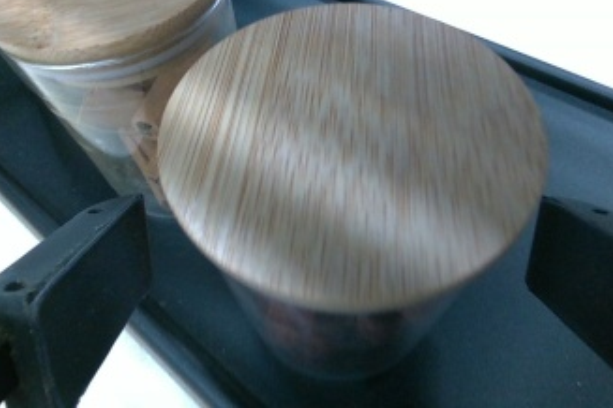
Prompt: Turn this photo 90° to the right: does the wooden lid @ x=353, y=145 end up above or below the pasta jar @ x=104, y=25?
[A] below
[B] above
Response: A

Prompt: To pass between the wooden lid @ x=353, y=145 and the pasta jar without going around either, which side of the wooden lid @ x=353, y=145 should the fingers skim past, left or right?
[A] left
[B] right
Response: A

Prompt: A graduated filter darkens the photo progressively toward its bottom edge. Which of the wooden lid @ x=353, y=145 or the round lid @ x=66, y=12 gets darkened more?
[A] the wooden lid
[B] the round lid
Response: A

